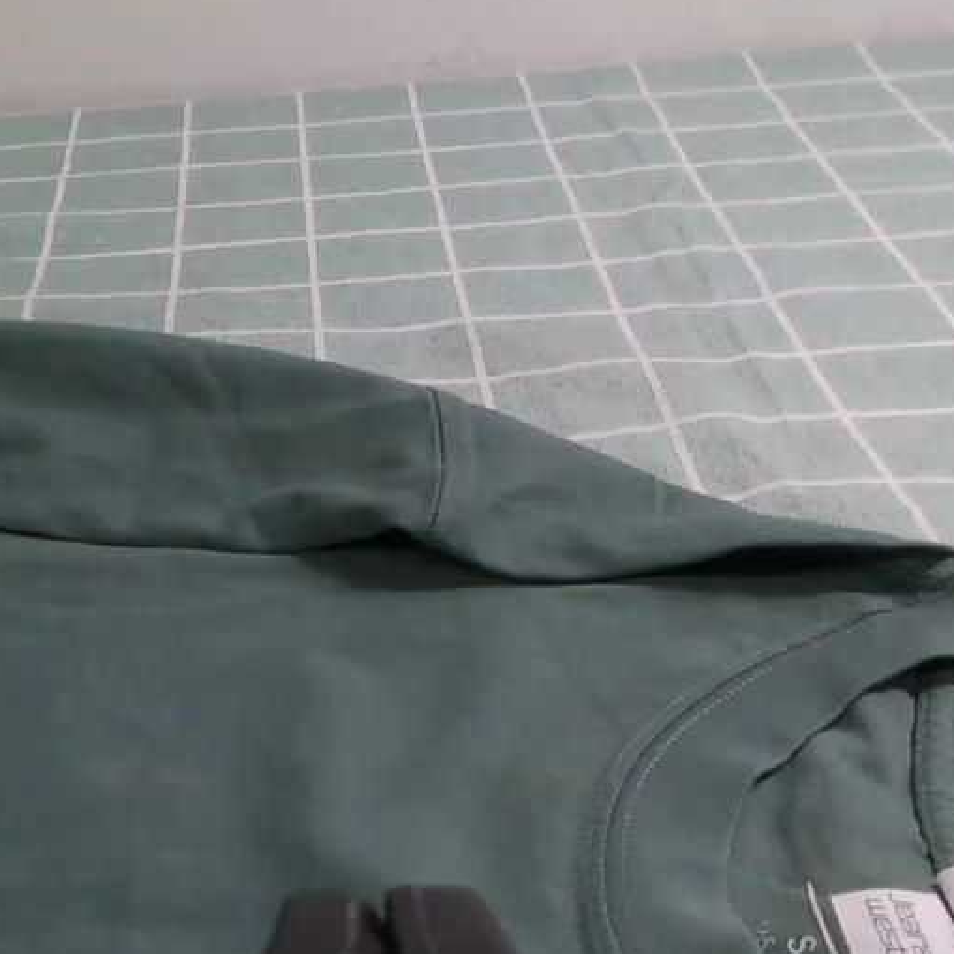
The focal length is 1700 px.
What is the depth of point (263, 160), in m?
0.678
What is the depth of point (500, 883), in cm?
33.2
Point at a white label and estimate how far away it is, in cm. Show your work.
Location: (896, 921)
Endpoints: (844, 937), (953, 920)
Apparent size = √((953 - 844)² + (937 - 920)²) = 110 px
Actual size ≈ 2.0 cm
Depth = focal length × actual size / apparent size = 1700 × 2.0 / 110 = 30.9 cm
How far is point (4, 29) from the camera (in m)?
0.738
